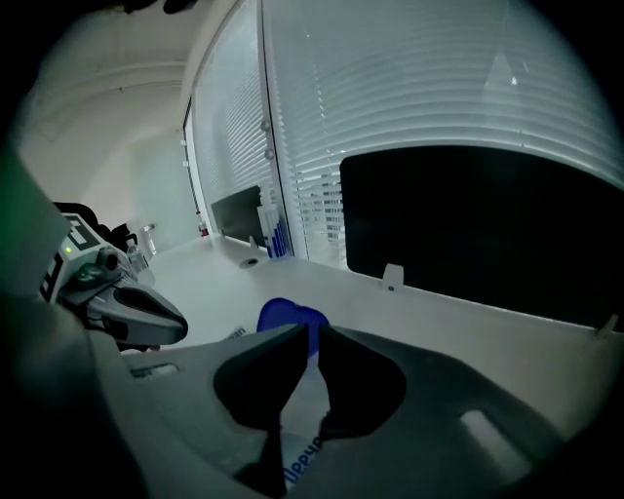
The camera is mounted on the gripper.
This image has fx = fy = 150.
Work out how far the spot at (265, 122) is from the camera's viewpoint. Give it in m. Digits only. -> 0.338
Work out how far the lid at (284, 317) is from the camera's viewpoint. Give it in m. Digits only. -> 0.182
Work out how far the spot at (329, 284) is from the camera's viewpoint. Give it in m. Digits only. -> 0.324
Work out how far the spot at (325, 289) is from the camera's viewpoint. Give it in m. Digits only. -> 0.308
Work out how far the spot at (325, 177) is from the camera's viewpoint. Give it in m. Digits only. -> 0.322
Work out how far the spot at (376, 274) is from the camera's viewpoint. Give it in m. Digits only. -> 0.282
